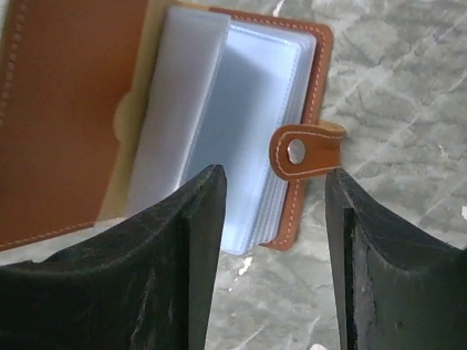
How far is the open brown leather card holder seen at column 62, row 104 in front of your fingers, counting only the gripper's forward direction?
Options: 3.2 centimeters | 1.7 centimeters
1.7 centimeters
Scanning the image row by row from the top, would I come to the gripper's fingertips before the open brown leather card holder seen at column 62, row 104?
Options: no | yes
no
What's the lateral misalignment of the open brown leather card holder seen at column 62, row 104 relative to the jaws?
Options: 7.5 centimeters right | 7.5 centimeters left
7.5 centimeters left
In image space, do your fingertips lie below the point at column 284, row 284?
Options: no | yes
no
